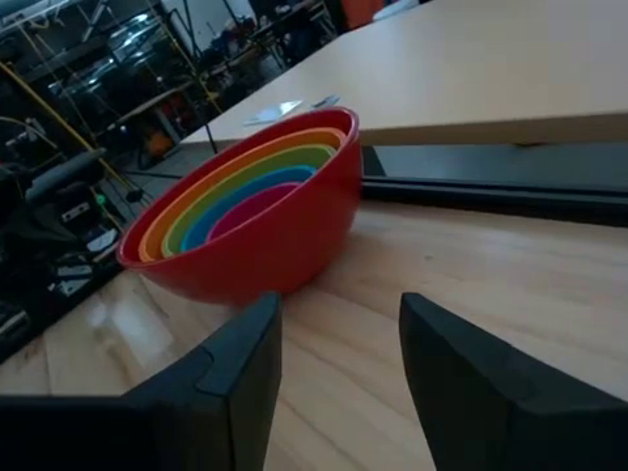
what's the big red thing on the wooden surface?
it's a red bowl with smaller colorful bowls nested inside it.
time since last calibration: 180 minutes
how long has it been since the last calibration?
180 minutes
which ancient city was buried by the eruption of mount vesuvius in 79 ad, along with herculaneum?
pompeii
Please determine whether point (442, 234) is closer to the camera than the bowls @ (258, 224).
no
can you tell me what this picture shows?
a gripper's two dark fingers point toward a stack of nested, rainbow-colored bowls on a light wood table, with a cluttered, dim room behind.
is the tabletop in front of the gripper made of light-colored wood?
yes, it looks like light wood
